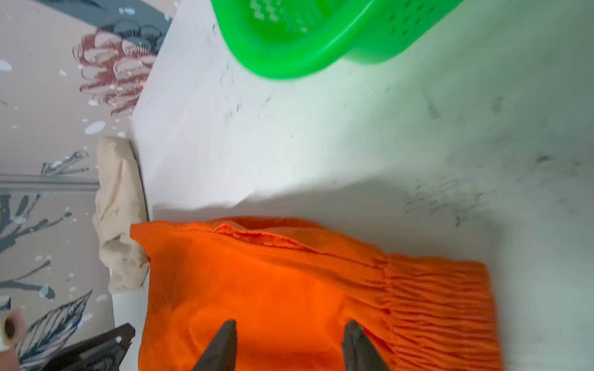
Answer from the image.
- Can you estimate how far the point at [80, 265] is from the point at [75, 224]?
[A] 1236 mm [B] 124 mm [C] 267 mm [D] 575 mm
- [B]
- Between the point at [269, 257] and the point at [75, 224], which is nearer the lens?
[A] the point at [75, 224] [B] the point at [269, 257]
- [B]
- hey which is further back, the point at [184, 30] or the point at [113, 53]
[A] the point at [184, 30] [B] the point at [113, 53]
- [B]
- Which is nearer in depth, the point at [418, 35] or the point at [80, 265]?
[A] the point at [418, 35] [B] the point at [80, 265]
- [A]
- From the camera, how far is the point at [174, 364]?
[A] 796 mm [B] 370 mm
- [B]
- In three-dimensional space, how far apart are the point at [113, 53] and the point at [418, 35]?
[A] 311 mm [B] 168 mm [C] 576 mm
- [C]
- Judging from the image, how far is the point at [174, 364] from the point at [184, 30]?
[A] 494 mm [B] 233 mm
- [A]
